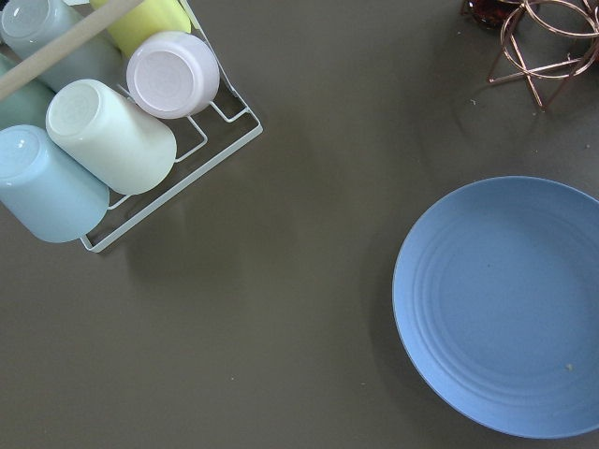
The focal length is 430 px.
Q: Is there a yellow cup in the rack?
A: Yes, there is a yellow cup in the rack.
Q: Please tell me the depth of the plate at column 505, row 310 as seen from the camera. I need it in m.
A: 0.401 m
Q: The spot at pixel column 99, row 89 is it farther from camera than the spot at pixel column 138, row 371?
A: No
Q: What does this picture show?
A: It shows a dark tabletop with a blue plate, a white rack of pastel cups and a copper-coloured wire stand.
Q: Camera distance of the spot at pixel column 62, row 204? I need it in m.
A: 0.356 m
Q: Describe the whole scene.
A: A dark grey-brown surface is seen from above, with a round blue plate on the right. At the top left, pastel cups sit upside down in a white wire rack with a wooden handle. Part of a copper-coloured wire stand is visible at the top right.
